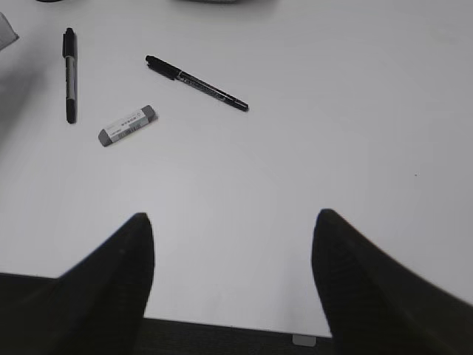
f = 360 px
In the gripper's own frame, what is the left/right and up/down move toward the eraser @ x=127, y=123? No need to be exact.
Move 11 centimetres left and 5 centimetres down.
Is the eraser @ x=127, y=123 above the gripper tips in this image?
Yes.
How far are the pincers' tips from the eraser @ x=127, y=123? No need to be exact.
I estimate 30 centimetres.
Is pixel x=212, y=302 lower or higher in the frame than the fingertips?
In the frame, pixel x=212, y=302 appears lower than the fingertips.
